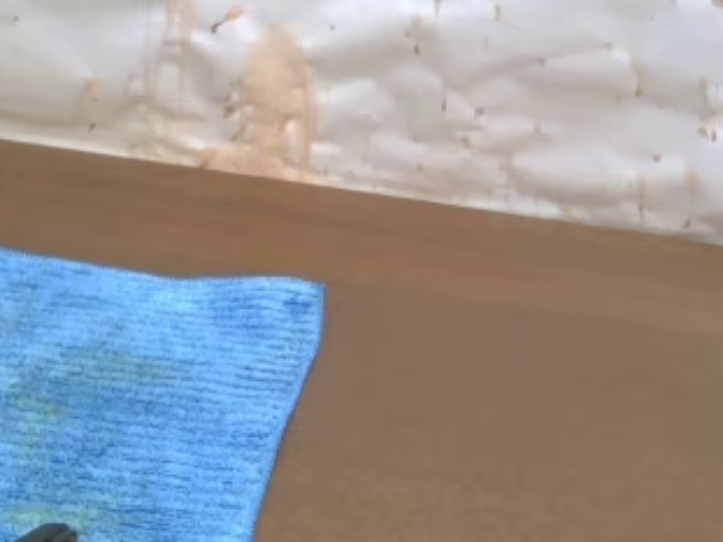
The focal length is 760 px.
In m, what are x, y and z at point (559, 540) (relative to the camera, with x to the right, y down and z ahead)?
(0.084, 0.115, 0.313)

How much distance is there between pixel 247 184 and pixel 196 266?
131mm

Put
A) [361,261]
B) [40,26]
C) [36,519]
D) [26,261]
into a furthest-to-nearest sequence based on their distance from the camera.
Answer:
[40,26] > [361,261] > [26,261] > [36,519]

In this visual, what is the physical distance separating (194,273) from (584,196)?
314 mm

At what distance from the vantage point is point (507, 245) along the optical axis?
54.8cm

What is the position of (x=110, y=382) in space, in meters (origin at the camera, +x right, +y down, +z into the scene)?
(-0.120, 0.054, 0.367)

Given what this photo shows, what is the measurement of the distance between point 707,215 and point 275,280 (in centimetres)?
36.0

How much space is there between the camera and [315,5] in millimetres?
554

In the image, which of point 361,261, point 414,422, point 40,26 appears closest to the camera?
point 414,422

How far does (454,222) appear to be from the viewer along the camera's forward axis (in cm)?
57.4

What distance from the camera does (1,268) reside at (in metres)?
0.442

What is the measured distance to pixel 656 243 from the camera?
1.912 feet

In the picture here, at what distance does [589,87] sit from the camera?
0.561m

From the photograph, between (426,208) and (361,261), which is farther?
(426,208)

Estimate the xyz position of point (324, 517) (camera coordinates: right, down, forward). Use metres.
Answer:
(-0.015, 0.102, 0.311)

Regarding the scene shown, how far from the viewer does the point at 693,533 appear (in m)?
0.324

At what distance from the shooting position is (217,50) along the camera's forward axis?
57.2 cm

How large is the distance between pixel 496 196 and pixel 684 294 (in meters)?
0.164

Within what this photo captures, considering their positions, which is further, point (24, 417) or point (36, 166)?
point (36, 166)

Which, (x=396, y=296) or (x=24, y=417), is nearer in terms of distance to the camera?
(x=24, y=417)

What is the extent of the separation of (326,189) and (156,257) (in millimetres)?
164

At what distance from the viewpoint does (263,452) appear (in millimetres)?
337

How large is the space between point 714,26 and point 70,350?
479 mm
